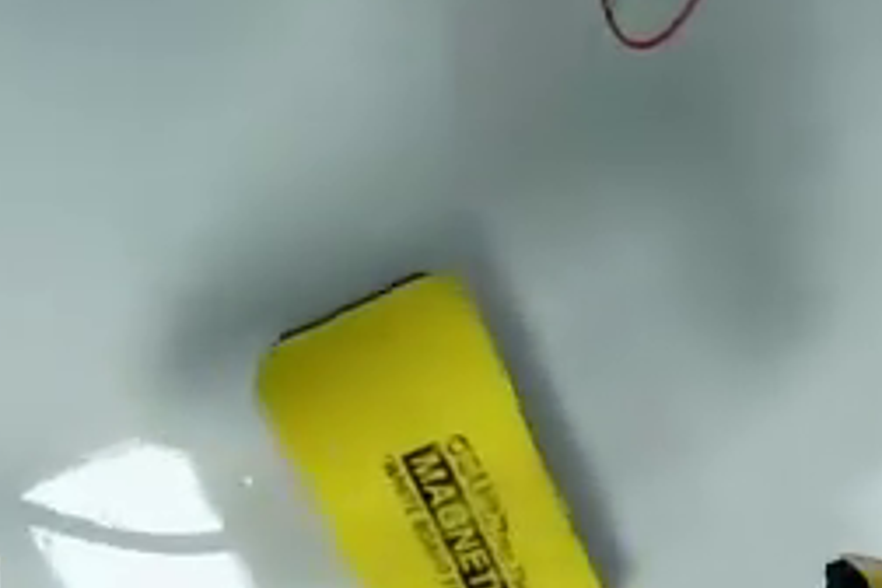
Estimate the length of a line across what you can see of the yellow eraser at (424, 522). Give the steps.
Actual size ≈ 4.7 cm
Edge pixels: (347, 557), (545, 468)
Apparent size = sqrt((545 - 347)^2 + (557 - 468)^2) = 217 px
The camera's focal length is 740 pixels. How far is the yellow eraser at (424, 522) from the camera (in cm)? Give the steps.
Distance = focal length * actual size / apparent size = 740 * 4.7 / 217 = 16.0 cm
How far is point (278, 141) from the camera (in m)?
0.176
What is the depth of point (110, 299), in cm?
17.1
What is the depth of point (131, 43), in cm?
17.4
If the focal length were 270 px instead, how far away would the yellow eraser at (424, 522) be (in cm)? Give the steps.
Distance = focal length * actual size / apparent size = 270 * 4.7 / 217 = 5.8 cm
